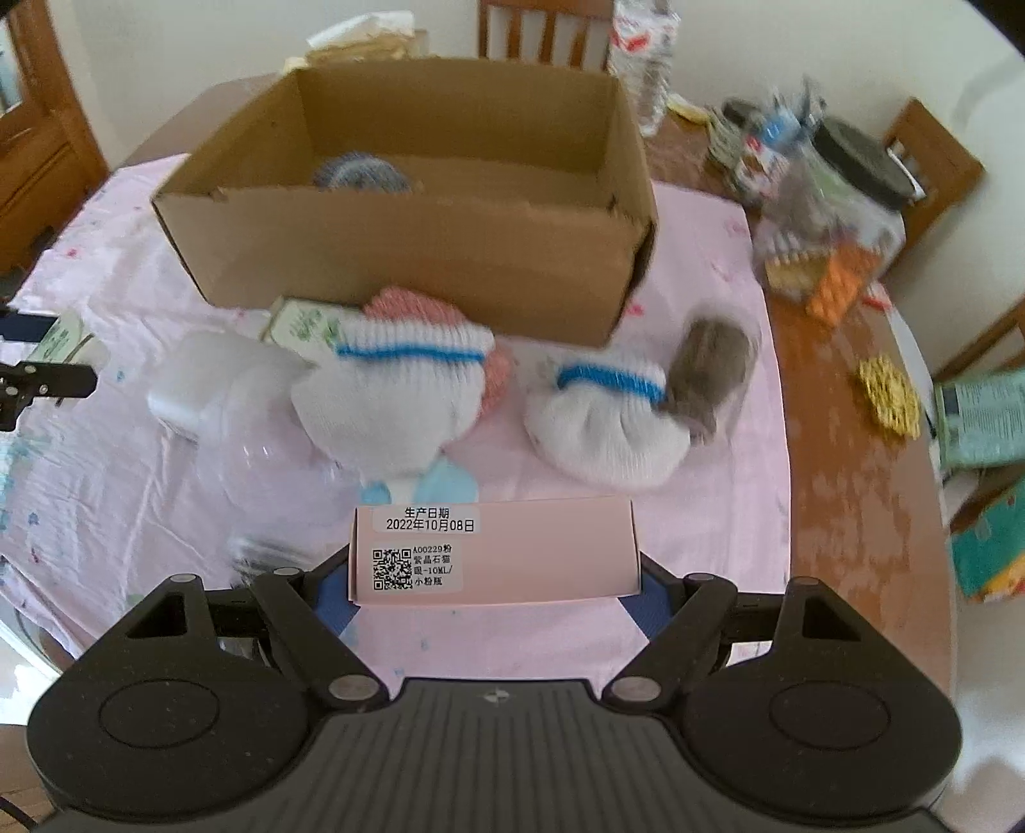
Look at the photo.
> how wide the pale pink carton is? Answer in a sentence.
To grasp the pale pink carton, the gripper must open about 0.026 m.
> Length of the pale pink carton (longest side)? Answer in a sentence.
The longest measurement of the pale pink carton is around 0.072 m.
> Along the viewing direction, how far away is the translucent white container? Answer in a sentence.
The camera sees the translucent white container at a depth of 0.226 m.
